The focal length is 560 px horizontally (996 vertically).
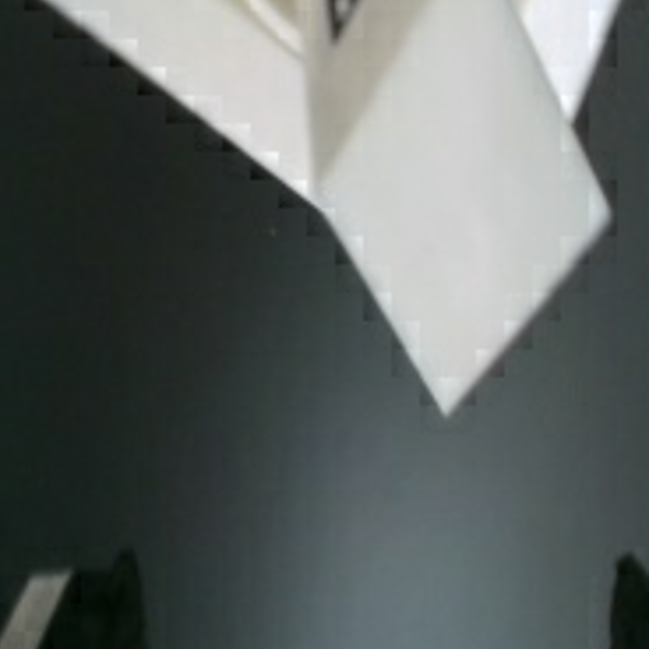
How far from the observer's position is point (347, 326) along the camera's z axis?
8.14 inches

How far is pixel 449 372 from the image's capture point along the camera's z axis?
0.102 m

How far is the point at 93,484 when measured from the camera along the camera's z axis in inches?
9.55

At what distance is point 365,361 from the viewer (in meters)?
0.210

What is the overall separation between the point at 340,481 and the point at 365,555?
0.024 metres

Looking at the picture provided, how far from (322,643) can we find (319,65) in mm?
184

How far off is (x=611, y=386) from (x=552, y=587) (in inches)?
2.30

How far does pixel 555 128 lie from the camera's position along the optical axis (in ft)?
0.287

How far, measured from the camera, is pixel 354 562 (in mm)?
240

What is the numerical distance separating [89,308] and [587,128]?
18.1 centimetres

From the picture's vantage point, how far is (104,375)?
225mm

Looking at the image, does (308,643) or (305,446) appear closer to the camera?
(305,446)

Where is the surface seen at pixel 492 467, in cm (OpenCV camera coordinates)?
(6.6, 3.2, 21.8)

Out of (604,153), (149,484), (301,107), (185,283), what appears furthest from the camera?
(149,484)

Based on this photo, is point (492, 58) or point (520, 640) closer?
point (492, 58)

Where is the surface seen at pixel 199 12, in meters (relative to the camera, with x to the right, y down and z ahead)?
(-0.033, -0.047, 0.149)

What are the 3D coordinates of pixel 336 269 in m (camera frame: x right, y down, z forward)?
(0.004, -0.011, 0.200)

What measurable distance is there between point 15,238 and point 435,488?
16.9 cm

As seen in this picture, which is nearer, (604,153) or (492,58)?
(492,58)

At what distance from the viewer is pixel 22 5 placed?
7.23 inches

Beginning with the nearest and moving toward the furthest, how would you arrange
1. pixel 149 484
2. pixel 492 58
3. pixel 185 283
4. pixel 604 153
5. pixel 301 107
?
pixel 492 58 < pixel 301 107 < pixel 604 153 < pixel 185 283 < pixel 149 484

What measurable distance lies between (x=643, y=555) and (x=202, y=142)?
0.636 feet

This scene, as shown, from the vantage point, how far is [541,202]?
0.091m
